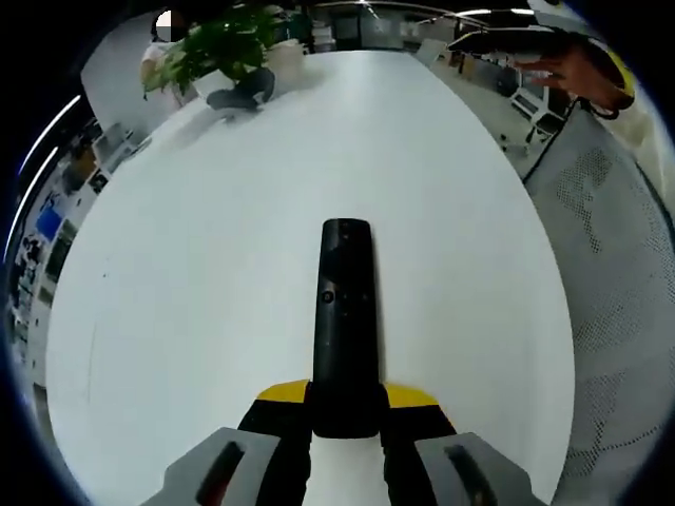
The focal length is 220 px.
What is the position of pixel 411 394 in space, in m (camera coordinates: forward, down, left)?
(0.089, 0.058, -0.029)

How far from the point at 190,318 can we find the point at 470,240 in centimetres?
25.9

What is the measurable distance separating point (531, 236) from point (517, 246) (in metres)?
0.03

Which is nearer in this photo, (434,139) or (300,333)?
(300,333)

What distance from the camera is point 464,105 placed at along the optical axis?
33.3 cm

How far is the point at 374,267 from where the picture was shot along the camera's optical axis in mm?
171

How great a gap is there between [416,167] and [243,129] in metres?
0.31

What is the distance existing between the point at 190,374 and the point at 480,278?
253 millimetres

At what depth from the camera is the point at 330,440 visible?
0.12m

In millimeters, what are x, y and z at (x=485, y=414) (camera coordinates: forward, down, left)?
(112, 104, -99)

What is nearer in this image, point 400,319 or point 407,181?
point 400,319

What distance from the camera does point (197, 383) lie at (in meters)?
0.13

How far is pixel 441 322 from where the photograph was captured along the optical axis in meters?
0.15

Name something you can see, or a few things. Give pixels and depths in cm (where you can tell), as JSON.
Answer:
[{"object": "white mesh chair", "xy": [621, 295]}, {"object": "long black remote control", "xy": [345, 316], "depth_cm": 12.5}, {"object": "white table", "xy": [211, 242], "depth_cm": 19.3}]

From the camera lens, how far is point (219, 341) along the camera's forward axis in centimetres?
14.9

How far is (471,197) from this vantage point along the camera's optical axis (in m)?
0.20

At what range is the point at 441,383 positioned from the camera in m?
0.13
